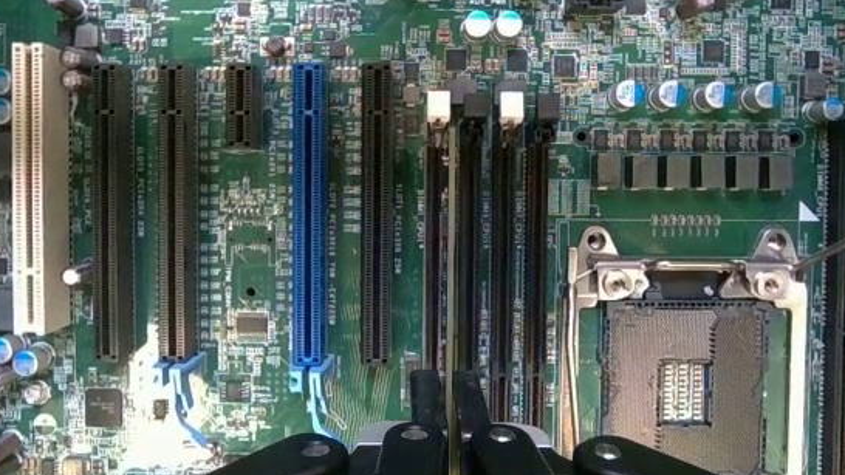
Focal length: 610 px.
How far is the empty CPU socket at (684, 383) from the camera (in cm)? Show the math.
Real size ≈ 5.0 cm
Endpoints: (604, 376), (761, 391)
Size in the image = √((761 - 604)² + (391 - 376)²) = 158 px
Distance = focal length × real size / size in the image = 610 × 5.0 / 158 = 19.3 cm
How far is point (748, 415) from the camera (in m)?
0.188
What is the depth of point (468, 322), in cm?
18.8
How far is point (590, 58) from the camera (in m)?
0.188
